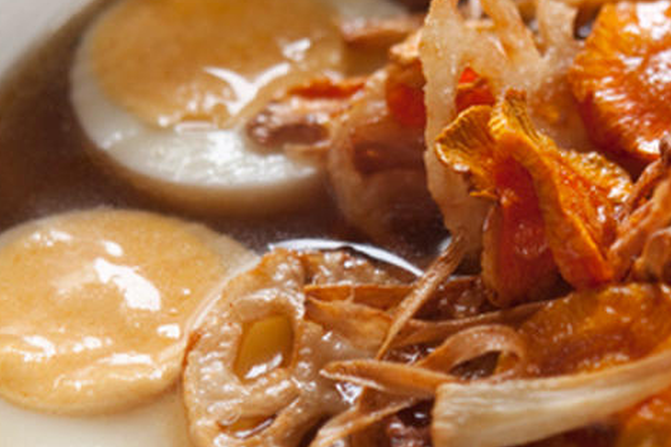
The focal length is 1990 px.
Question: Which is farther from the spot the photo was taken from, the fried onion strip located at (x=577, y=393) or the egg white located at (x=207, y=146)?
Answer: Out of the fried onion strip located at (x=577, y=393) and the egg white located at (x=207, y=146), the one further from the camera is the egg white.

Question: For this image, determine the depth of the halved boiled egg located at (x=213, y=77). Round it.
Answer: The halved boiled egg located at (x=213, y=77) appears at a camera distance of 0.29 metres.

